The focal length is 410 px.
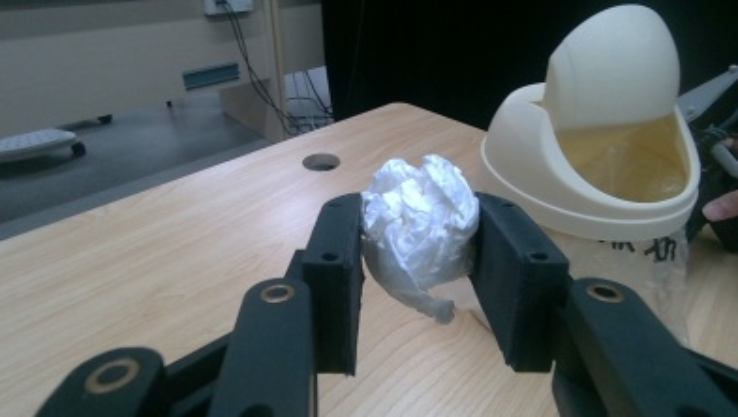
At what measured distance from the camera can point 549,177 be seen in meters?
0.230

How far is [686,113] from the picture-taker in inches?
13.70

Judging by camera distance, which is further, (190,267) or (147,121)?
(147,121)

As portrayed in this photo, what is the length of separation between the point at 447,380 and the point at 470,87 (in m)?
1.188

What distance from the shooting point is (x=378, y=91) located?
1.639 meters

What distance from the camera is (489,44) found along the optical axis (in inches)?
47.65

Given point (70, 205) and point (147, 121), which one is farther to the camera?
point (147, 121)

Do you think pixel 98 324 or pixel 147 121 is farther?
pixel 147 121

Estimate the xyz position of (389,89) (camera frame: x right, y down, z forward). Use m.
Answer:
(0.084, -0.482, 1.641)

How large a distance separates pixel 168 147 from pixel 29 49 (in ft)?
2.403

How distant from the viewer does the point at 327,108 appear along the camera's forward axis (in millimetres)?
2108

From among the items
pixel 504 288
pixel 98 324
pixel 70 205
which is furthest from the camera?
pixel 70 205

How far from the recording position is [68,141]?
173.3 cm

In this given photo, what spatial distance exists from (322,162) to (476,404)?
1.183 ft

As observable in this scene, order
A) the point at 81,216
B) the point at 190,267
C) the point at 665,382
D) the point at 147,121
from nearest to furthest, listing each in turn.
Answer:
the point at 665,382 → the point at 190,267 → the point at 81,216 → the point at 147,121

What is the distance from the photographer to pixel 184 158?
1.799 m

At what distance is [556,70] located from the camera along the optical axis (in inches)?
8.77

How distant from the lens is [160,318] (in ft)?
1.078

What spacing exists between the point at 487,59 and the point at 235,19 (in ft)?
3.053

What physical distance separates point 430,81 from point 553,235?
130.7 cm

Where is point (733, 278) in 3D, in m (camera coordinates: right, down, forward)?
(0.343, 0.066, 0.376)

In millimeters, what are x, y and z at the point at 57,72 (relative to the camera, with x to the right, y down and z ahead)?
(-944, -413, 1238)

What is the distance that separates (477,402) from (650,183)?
0.201 meters
